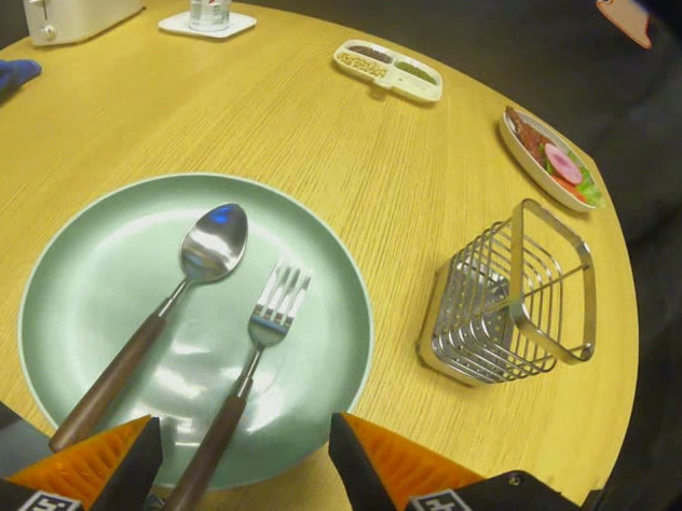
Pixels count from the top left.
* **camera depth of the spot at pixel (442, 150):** 364 millimetres.
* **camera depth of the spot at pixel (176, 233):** 206 millimetres.
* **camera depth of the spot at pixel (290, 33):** 472 millimetres.
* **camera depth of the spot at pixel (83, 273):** 168 millimetres.
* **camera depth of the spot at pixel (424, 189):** 314 millimetres.
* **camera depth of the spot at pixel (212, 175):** 214 millimetres.
